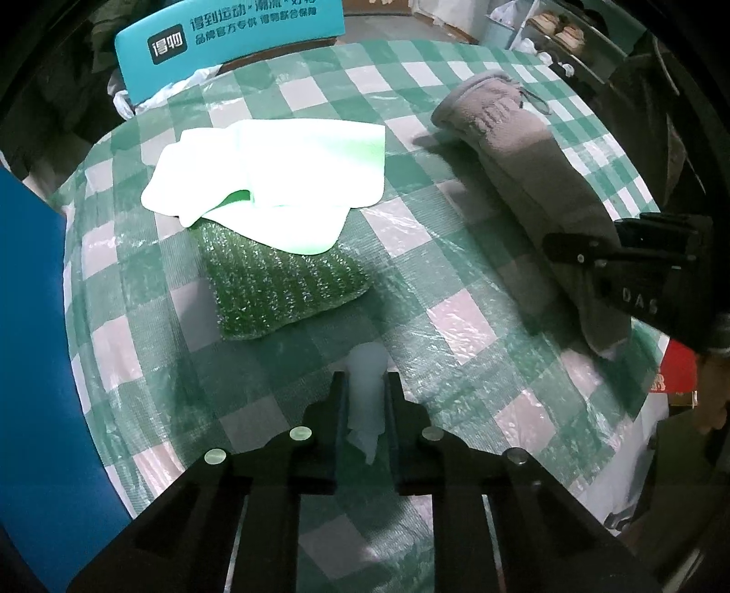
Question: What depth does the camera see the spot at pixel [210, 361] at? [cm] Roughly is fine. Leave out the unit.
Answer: 12

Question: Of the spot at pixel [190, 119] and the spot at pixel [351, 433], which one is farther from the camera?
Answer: spot at pixel [190, 119]

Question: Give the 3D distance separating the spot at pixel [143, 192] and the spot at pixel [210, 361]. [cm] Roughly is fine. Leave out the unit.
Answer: 12

